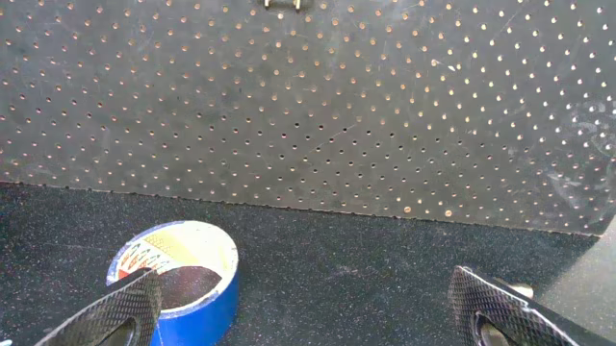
fingertip-to-pegboard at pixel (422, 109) distance (metres) = 0.277
TCP approach distance the tape roll (metres) = 0.139
the tape roll side relative to gripper (left/right) = left
